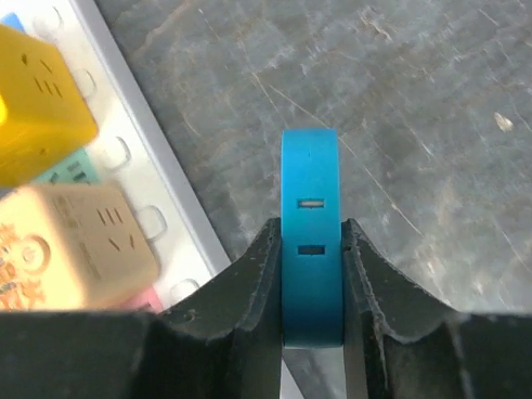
<question>Suppose the white power strip at pixel <137, 157> is to be moved into the slim blue plastic plug at pixel <310, 174>'s column of the photo. Is the needed shift toward the left?
1. yes
2. no</question>
<answer>2</answer>
<question>If they were exactly equal in size, which would fill more of the frame: the white power strip at pixel <137, 157> or the slim blue plastic plug at pixel <310, 174>?
1. the white power strip
2. the slim blue plastic plug</question>
<answer>2</answer>
<question>Dragging both straight at the camera, does the white power strip at pixel <137, 157> reach it before the slim blue plastic plug at pixel <310, 174>?
1. yes
2. no</question>
<answer>2</answer>
<question>If the slim blue plastic plug at pixel <310, 174> stays put and the white power strip at pixel <137, 157> is nudged sideways toward it, is the white power strip at pixel <137, 157> nudged right or left?
1. left
2. right</question>
<answer>2</answer>
